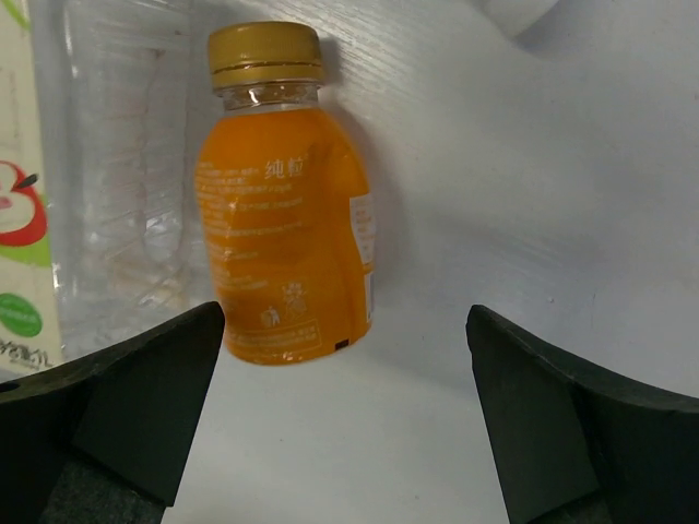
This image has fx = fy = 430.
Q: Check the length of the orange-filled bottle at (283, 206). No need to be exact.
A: I make the orange-filled bottle at (283, 206) about 0.11 metres.
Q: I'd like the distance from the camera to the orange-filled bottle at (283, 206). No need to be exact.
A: Depth: 0.14 metres.
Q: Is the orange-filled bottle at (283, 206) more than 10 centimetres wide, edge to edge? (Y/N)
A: N
